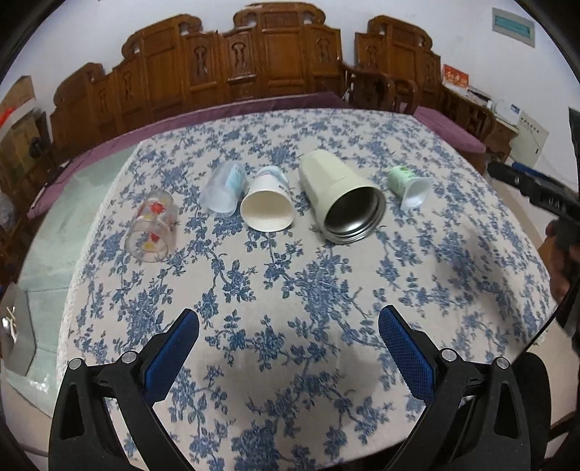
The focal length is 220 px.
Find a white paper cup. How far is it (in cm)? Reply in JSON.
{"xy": [266, 210], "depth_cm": 29.3}
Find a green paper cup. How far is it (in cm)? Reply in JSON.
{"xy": [413, 188], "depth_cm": 33.1}
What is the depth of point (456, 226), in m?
0.32
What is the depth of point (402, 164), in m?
0.43
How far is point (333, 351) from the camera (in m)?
0.21
